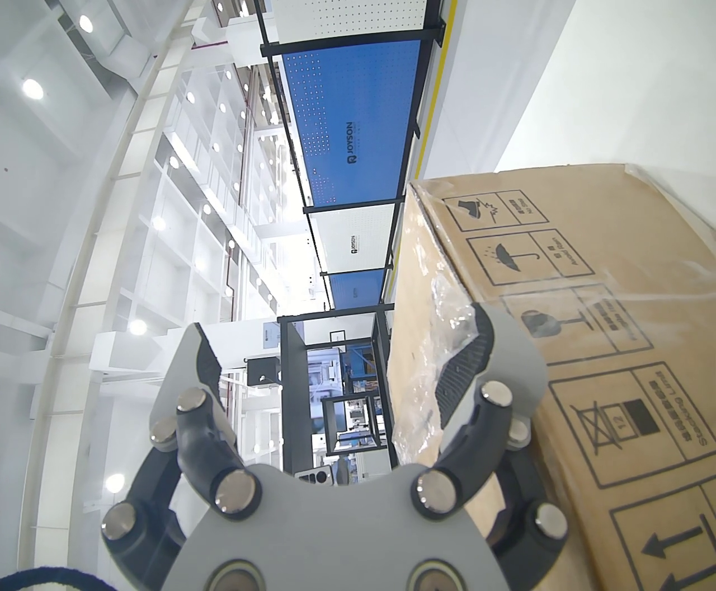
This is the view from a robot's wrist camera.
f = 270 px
Say whether point (106,224) is located less than 180 centimetres from the camera that shot this. True or false?
False
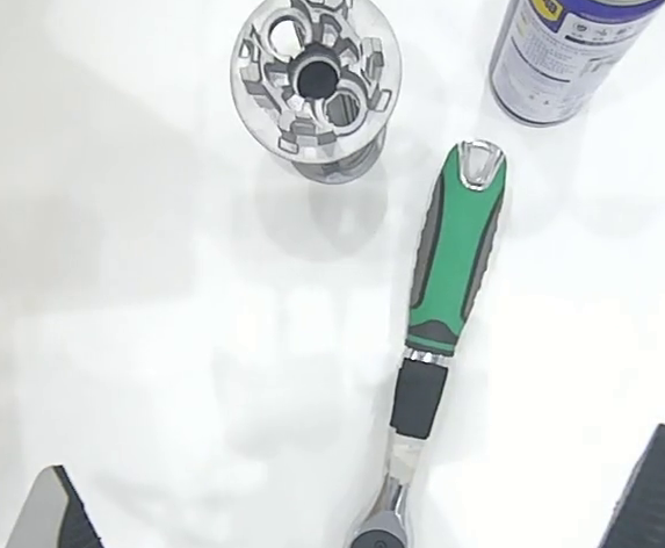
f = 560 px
Say whether point (540,24) is located less than 30 centimetres from the camera that shot this. True or false?
True
